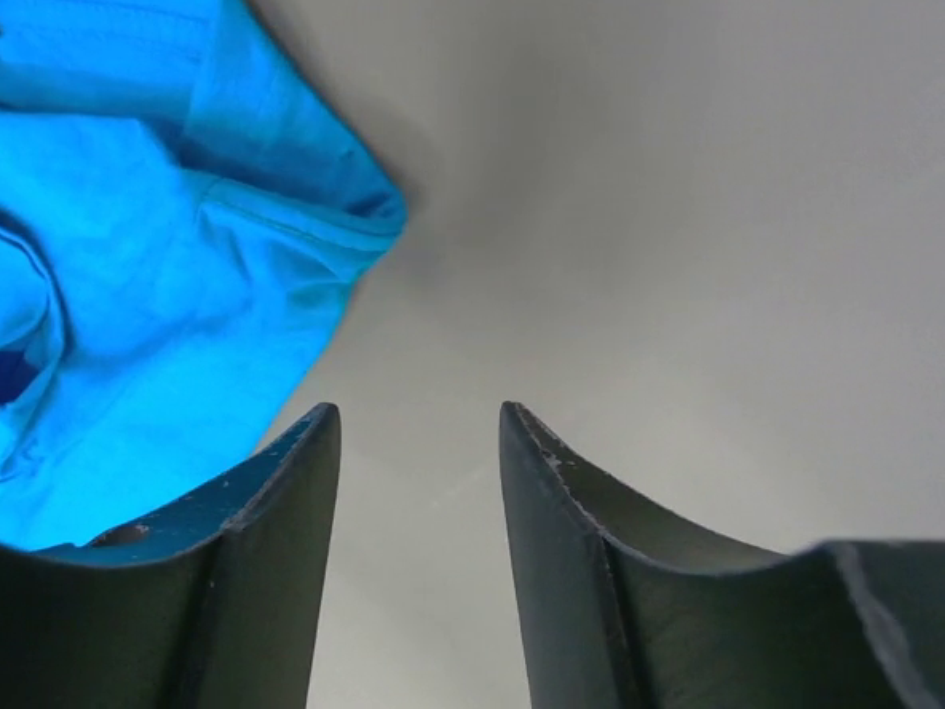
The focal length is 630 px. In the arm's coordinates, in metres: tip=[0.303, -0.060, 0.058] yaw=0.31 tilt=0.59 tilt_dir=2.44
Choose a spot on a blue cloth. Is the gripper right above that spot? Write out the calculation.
Blue cloth: pixel (155, 221)
Spot straight below the gripper: (469, 348)
Error right in the picture ≈ -0.087 m
Error up in the picture ≈ 0.035 m
Picture right, in the arm's axes = (cos(yaw), sin(yaw)) = (cos(0.31), sin(0.31)) = (0.952, 0.305)
Picture up, in the arm's axes = (-sin(yaw), cos(yaw)) = (-0.305, 0.952)
Move = error right × picture right + error up × picture up = -0.087 × (0.952, 0.305) + 0.035 × (-0.305, 0.952) = (-0.093, 0.007) m
Goal = tip + move = (0.303, -0.060) + (-0.093, 0.007) = (0.210, -0.053) m
Distance to move = √((-0.093)² + 0.007²) = 0.093 m
Lined up (within 0.02 m)? 0.093 ≥ 0.02, so no
